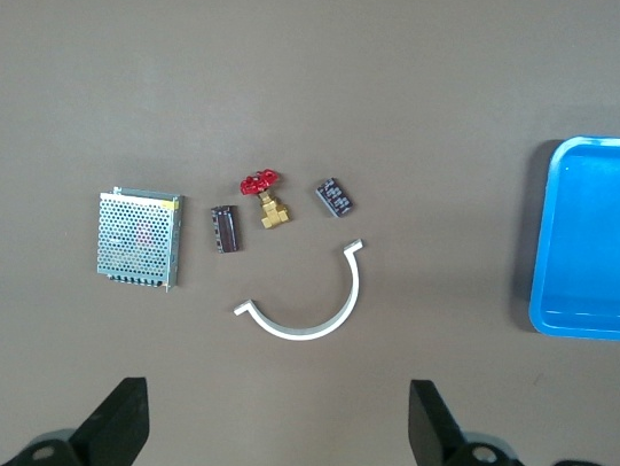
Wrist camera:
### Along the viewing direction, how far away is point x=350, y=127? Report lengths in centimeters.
~59.3 cm.

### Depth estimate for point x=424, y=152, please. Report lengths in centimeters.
~59.5 cm.

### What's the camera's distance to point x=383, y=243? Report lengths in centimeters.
~61.5 cm.

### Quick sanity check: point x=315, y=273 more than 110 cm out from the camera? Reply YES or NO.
NO.

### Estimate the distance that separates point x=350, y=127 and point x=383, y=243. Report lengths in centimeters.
~16.3 cm.

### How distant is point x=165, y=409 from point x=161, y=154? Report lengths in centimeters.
~37.8 cm.

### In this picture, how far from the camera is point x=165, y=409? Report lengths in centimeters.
~66.4 cm.

